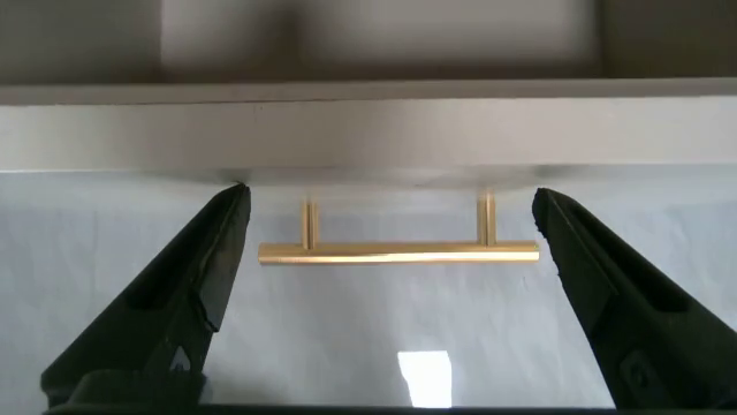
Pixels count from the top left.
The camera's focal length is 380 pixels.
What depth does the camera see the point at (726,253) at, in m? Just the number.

0.640

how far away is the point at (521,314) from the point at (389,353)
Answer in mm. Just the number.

217

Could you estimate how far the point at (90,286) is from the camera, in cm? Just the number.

66.9

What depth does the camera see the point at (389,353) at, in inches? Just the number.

24.1

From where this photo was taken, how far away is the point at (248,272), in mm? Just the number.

658

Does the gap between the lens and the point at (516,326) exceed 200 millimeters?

Yes

